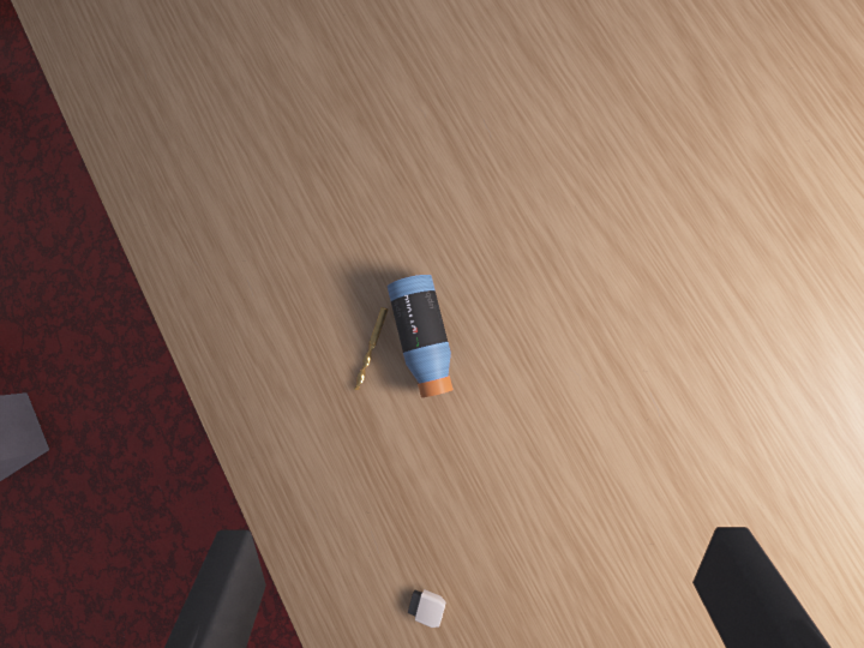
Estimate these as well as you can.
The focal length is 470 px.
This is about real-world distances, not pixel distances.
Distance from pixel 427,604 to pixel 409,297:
283mm
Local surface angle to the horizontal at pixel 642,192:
0 deg
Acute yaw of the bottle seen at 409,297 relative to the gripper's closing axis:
76 deg
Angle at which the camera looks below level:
76 deg
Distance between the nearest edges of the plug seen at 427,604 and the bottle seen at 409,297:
183mm
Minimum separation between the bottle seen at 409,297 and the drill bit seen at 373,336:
15mm
